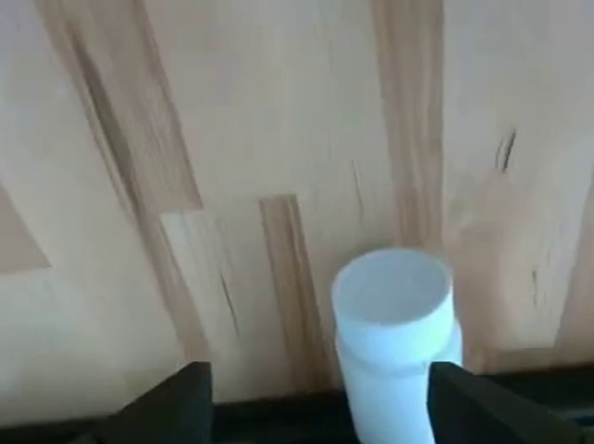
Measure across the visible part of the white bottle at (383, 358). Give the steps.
Physical span ≈ 3.8 cm
Edges: (340, 363), (462, 350)
Span in the image = √((462 - 340)² + (363 - 350)²) = 123 px
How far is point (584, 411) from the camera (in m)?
0.213
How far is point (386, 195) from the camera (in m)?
0.170
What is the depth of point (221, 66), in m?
0.144
